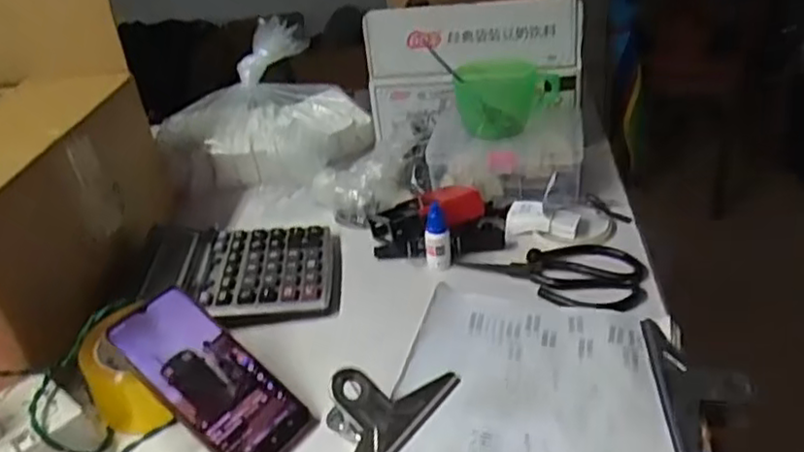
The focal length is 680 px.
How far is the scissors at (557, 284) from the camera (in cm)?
66.9
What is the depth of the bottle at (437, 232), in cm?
69.1
